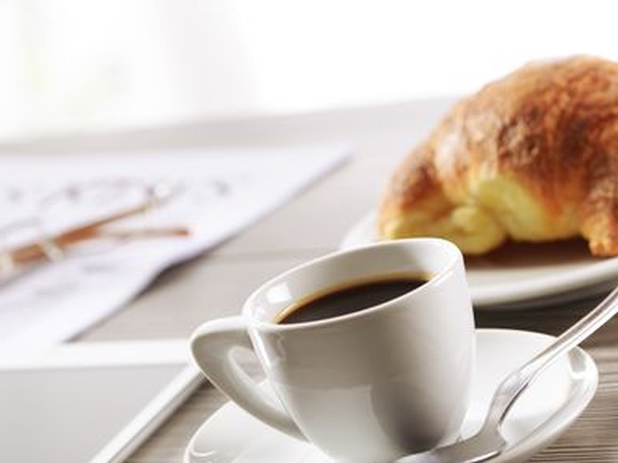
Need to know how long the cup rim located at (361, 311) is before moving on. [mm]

close to 66 mm

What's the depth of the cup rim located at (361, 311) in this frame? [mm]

Roughly 534 mm.

